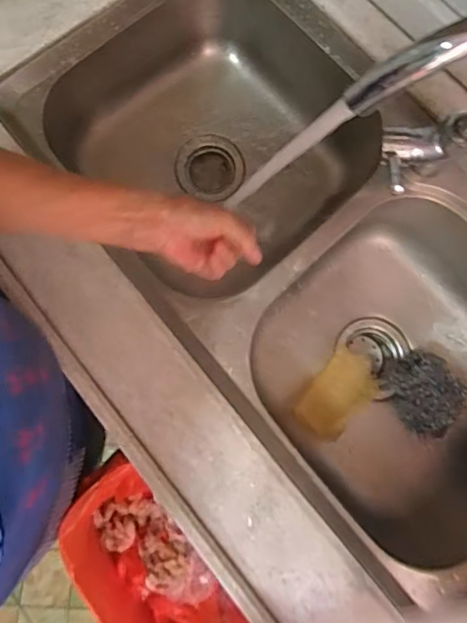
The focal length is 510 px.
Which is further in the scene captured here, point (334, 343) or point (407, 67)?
point (334, 343)

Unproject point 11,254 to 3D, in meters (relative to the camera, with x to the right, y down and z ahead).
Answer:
(-0.236, -0.066, 0.535)

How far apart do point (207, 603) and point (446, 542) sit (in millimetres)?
291

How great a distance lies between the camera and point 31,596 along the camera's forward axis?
4.300ft

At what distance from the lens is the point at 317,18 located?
0.605m

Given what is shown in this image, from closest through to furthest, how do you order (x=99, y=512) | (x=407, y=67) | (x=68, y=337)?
(x=407, y=67)
(x=68, y=337)
(x=99, y=512)

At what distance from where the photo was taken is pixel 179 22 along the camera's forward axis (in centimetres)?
66.0

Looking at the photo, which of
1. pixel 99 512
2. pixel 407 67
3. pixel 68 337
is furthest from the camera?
pixel 99 512

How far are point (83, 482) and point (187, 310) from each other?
8.80 inches

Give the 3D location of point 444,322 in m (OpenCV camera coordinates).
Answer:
(0.301, 0.000, 0.778)

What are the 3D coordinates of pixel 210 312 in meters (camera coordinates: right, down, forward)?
(-0.028, -0.009, 0.599)

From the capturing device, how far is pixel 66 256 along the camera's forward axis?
1.790 ft

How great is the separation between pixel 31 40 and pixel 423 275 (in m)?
0.624

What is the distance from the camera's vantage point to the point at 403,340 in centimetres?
78.0

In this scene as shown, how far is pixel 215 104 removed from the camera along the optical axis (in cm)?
77.9

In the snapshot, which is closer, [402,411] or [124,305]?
[124,305]

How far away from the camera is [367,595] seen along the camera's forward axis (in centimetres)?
55.3

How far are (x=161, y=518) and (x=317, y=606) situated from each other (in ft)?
0.819

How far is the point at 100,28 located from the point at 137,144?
217mm

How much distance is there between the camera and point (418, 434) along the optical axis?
2.511ft

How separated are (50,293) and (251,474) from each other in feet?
0.876

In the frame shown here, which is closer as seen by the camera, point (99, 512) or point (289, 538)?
point (289, 538)

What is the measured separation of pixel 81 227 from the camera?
421mm
